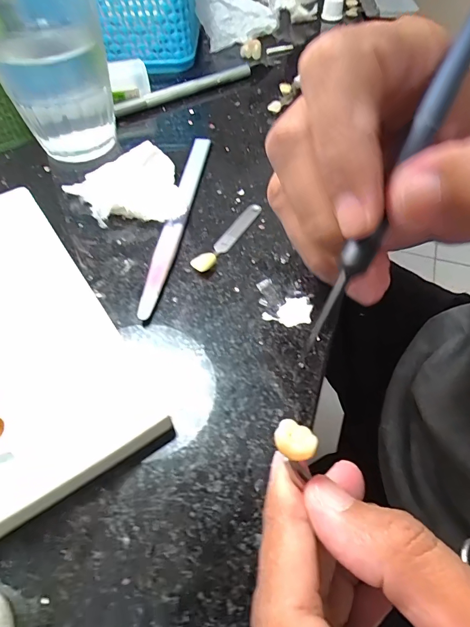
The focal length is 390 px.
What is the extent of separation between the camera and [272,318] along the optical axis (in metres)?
0.164

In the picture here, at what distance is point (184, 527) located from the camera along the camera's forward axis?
0.387 ft

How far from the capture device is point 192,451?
132mm

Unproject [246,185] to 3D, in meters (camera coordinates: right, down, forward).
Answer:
(0.006, -0.073, 0.219)

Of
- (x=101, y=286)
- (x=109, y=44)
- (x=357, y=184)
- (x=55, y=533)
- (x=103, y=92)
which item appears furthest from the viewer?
(x=109, y=44)

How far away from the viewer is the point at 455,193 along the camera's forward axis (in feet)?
0.324

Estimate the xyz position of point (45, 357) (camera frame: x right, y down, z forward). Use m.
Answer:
(-0.073, 0.017, 0.149)

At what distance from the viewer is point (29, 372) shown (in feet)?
0.471

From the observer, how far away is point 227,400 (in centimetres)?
14.2

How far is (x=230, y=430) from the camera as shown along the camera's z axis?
0.135 meters

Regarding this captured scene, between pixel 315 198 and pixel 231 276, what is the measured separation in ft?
0.244

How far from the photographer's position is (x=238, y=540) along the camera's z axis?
0.115 m

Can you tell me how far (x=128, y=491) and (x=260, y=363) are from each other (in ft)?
0.210

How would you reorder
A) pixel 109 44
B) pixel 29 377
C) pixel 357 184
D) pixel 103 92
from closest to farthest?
pixel 357 184 → pixel 29 377 → pixel 103 92 → pixel 109 44

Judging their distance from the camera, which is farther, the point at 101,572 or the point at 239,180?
the point at 239,180

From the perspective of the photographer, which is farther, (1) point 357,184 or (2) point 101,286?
(2) point 101,286

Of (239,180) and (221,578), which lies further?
(239,180)

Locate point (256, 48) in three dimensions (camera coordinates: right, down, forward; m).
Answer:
(0.018, -0.217, 0.317)

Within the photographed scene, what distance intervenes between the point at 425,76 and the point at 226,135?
0.528 ft

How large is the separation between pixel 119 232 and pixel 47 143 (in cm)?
9.2

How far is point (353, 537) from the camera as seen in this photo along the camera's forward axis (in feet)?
0.323

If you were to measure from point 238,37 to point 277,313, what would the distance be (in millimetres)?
280

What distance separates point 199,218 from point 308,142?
101mm
